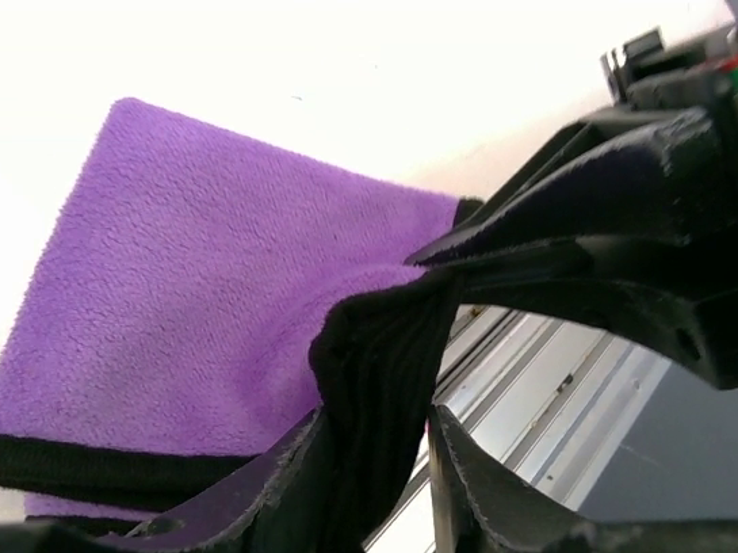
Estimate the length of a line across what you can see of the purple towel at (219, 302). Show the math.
True span ≈ 11.6 cm
Endpoints: (173, 454), (267, 145)
Apparent span = √((267 − 173)² + (454 − 145)²) = 323 px
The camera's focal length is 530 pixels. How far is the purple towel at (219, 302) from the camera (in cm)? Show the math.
Distance = focal length × true span / apparent span = 530 × 11.6 / 323 = 19.0 cm
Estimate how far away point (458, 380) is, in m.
0.25
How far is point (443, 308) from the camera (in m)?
0.17
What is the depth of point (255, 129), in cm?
22.5
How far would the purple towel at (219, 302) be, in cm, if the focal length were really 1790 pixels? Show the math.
Distance = focal length × true span / apparent span = 1790 × 11.6 / 323 = 64.3 cm
